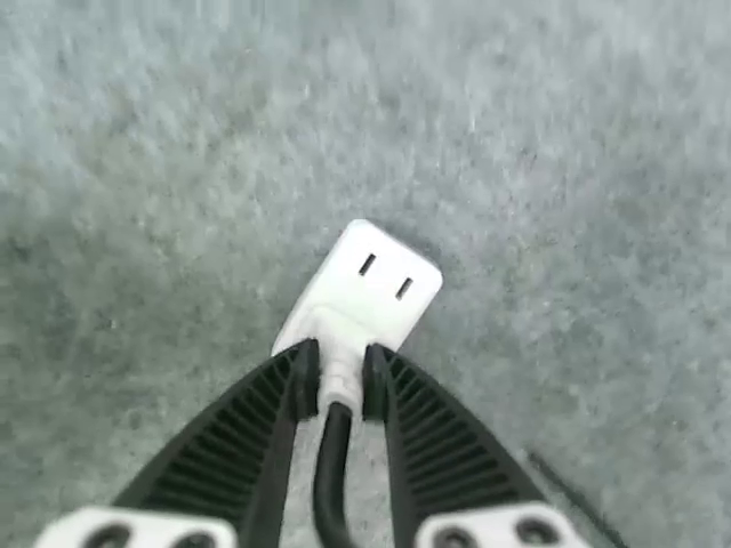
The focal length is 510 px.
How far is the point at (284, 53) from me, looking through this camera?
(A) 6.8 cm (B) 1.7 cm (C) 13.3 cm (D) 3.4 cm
(C)
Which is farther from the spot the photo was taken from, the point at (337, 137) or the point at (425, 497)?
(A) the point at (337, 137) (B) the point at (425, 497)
(A)
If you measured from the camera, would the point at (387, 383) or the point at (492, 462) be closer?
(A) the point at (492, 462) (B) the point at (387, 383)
(A)
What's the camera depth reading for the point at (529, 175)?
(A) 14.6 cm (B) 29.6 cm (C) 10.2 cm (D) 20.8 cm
(A)
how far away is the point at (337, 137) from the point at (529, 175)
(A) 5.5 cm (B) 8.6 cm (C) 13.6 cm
(A)
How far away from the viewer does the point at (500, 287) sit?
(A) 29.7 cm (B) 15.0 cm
(B)
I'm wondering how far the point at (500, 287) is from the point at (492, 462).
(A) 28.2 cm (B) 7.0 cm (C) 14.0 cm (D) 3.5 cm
(B)
